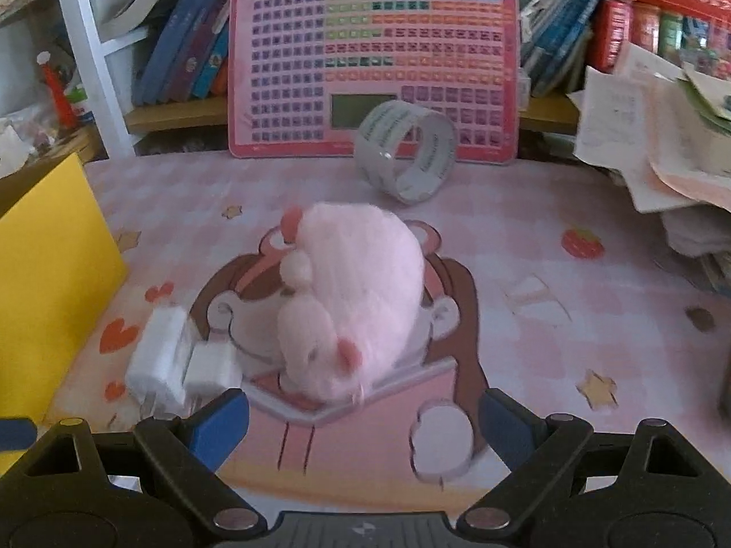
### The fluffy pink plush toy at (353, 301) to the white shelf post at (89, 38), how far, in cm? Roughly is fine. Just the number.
53

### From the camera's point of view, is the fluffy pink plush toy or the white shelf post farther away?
white shelf post

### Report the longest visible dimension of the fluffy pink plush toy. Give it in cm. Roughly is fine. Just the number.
10

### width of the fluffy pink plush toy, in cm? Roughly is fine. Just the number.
7

